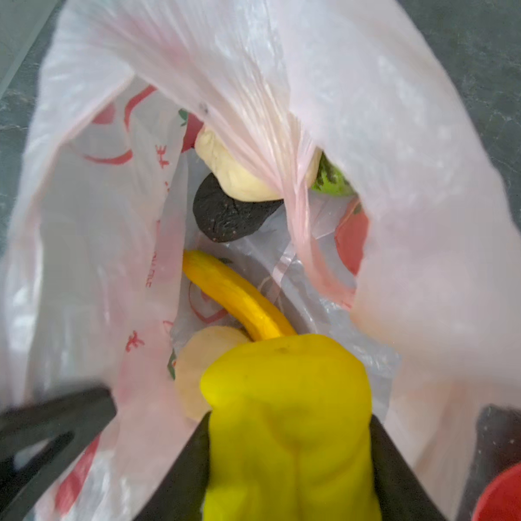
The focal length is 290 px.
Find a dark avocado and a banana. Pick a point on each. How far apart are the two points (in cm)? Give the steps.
Dark avocado: pixel (229, 215), depth ≈ 22.1 cm
Banana: pixel (238, 297), depth ≈ 22.8 cm
Difference across the image ≈ 5.9 cm
Depth difference = 22.8 − 22.1 = 0.7 cm
Straight-line distance = √(difference across the image² + depth difference²) = √(5.9² + 0.7²) = 5.9 cm
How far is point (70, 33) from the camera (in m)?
0.087
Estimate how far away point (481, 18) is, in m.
0.241
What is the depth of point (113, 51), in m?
0.089
